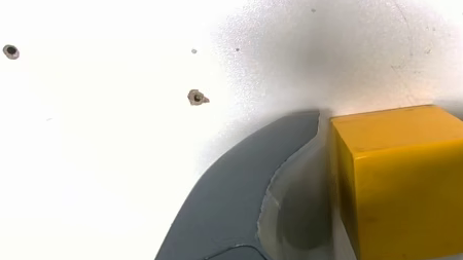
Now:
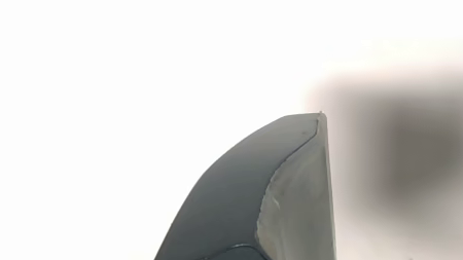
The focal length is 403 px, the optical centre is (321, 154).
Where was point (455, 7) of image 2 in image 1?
out of view
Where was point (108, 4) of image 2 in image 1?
out of view
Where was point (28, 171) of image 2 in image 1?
out of view
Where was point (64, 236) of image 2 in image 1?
out of view
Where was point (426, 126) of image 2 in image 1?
out of view
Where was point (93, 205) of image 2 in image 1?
out of view
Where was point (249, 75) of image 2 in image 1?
out of view
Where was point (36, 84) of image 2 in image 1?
out of view
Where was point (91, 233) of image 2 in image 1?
out of view
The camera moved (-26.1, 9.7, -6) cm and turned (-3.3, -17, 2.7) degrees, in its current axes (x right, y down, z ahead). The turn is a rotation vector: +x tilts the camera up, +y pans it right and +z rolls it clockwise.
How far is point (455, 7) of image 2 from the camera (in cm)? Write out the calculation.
Same point in image 1: out of view, so can't triangulate
Depth: about 23.9 cm
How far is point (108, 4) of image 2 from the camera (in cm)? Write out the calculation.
Same point in image 1: out of view, so can't triangulate
Depth: about 26.2 cm
